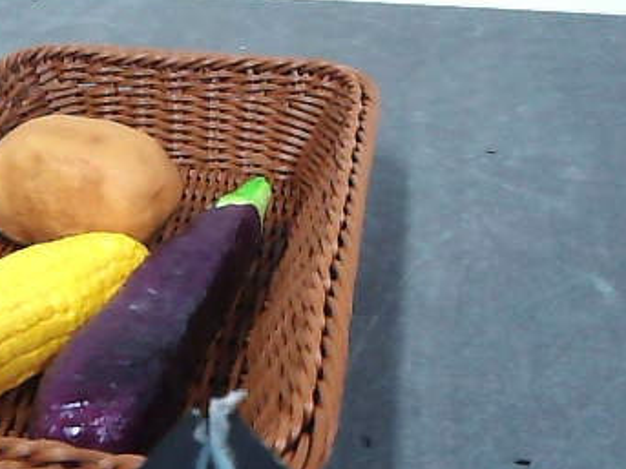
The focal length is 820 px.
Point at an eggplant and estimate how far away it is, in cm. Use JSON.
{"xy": [110, 391], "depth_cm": 23.3}
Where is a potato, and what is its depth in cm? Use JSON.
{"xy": [62, 176], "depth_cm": 32.1}
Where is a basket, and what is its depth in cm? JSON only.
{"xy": [232, 117], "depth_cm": 42.4}
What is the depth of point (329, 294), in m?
0.26
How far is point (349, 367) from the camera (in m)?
0.32
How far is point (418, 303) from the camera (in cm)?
35.5
